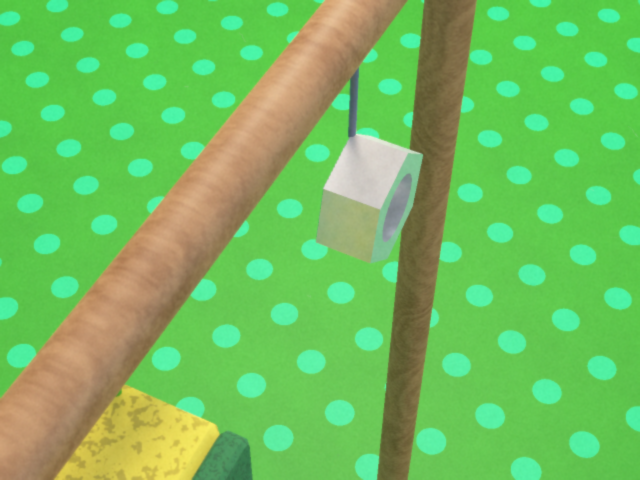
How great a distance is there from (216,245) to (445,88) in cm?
16.3

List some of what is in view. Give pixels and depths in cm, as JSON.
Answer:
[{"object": "nut", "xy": [368, 198], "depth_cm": 29.8}]

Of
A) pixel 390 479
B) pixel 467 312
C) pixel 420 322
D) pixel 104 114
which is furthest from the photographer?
pixel 104 114

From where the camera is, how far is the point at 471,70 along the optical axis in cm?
97.1

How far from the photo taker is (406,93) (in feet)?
3.123

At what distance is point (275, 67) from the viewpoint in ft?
0.827

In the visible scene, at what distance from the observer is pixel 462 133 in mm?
922

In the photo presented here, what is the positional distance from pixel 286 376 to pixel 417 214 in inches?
14.64

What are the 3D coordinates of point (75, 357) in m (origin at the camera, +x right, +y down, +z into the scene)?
(-0.044, 0.021, 0.200)

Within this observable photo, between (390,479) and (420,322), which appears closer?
(420,322)

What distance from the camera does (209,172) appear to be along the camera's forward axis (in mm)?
229

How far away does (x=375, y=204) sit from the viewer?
29.7 centimetres

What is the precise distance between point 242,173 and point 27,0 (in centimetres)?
86.1

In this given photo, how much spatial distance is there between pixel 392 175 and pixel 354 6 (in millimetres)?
53

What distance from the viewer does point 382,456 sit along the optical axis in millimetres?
565

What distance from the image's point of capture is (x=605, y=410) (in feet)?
2.472

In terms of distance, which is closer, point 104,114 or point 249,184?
point 249,184

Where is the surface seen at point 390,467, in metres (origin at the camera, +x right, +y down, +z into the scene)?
(0.036, 0.116, 0.567)
